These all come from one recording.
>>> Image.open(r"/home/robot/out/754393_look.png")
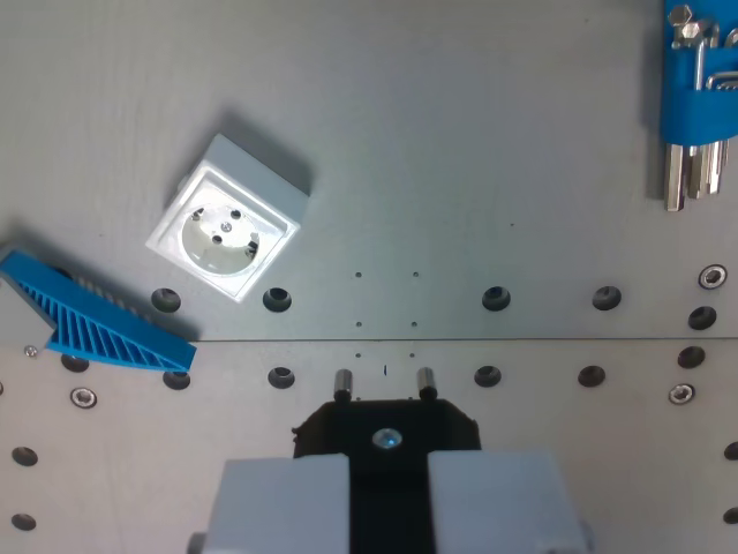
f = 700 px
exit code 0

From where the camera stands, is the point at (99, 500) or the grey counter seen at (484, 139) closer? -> the grey counter seen at (484, 139)
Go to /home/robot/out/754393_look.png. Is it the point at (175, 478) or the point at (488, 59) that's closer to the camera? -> the point at (488, 59)
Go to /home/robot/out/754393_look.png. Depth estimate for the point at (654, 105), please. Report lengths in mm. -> 395 mm
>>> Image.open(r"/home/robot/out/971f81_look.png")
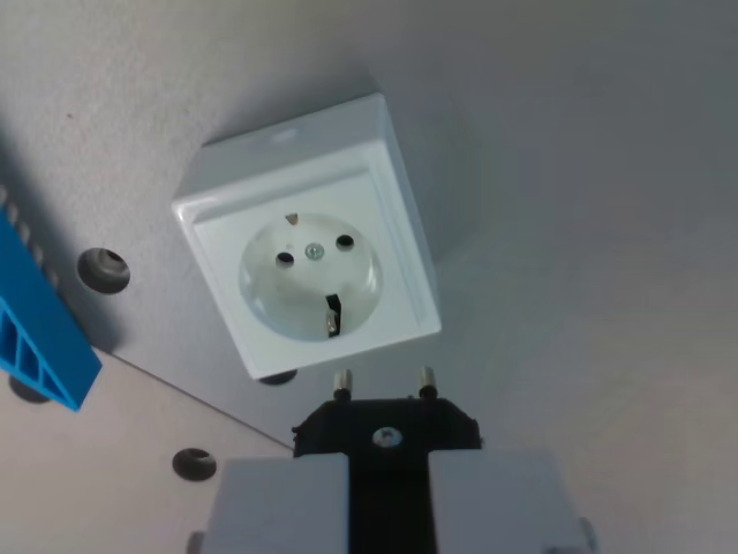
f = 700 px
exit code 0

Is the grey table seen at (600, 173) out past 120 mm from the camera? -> yes
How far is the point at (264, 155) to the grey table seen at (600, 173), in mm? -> 108 mm
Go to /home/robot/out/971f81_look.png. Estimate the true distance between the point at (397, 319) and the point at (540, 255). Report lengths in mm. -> 71 mm
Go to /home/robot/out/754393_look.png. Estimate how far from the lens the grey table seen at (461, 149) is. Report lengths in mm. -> 403 mm
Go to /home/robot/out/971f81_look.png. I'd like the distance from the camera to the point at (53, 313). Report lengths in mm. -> 239 mm
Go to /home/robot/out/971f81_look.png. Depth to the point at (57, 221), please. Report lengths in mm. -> 239 mm
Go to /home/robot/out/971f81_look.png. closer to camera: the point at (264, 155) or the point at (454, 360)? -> the point at (264, 155)
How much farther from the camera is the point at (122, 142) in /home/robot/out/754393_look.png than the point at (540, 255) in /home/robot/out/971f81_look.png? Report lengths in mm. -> 151 mm
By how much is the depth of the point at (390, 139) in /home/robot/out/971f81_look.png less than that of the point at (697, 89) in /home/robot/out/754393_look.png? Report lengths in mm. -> 170 mm
